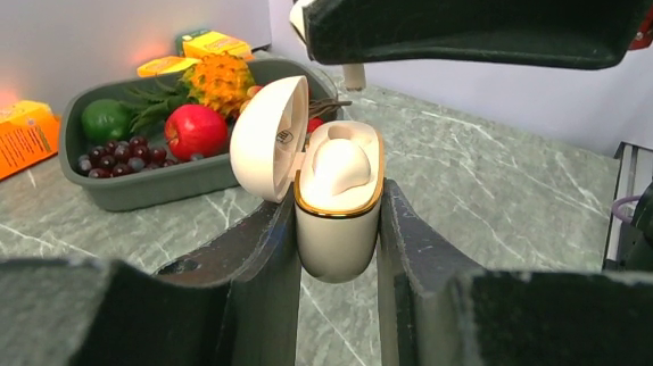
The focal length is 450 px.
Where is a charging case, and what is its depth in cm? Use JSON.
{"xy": [337, 177], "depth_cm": 10.9}
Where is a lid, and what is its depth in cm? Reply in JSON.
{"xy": [269, 132], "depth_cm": 10.3}
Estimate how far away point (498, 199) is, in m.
0.58
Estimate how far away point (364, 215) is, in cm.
10.7
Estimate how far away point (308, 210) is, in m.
0.10
